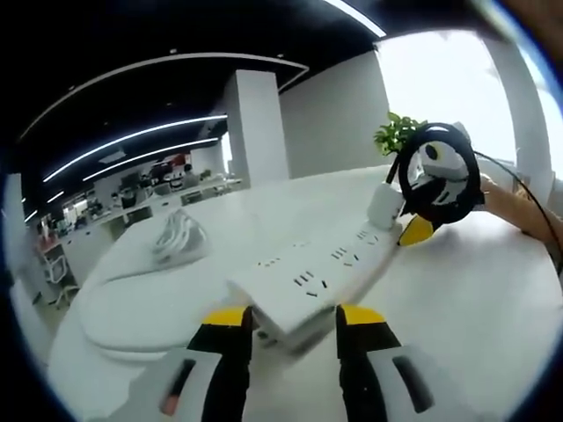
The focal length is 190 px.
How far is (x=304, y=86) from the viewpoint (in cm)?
263.8

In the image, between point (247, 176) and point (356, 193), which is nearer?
point (356, 193)

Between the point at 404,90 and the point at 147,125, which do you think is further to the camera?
the point at 147,125

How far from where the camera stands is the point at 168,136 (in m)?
3.775

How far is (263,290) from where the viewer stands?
110 mm

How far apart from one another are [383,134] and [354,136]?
1.691 m

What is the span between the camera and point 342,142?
8.375 ft

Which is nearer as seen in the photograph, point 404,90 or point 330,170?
point 404,90

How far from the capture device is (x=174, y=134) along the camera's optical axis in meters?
3.786

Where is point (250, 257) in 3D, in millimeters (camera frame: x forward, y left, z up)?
(233, 51, -47)

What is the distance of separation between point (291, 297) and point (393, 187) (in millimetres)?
181

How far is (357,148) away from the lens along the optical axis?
2.399 metres

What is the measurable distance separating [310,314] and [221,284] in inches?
4.60

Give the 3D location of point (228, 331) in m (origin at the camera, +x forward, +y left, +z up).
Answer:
(0.075, 0.030, -0.054)

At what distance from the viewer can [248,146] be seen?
96.11 inches

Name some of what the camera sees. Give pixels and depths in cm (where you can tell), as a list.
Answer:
- potted plant [396,132]: 80.9 cm
- white desk [456,298]
- white power strip [312,273]: 12.7 cm

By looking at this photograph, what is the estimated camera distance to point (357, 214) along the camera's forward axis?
33.9 cm

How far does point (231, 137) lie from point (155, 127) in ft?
7.488
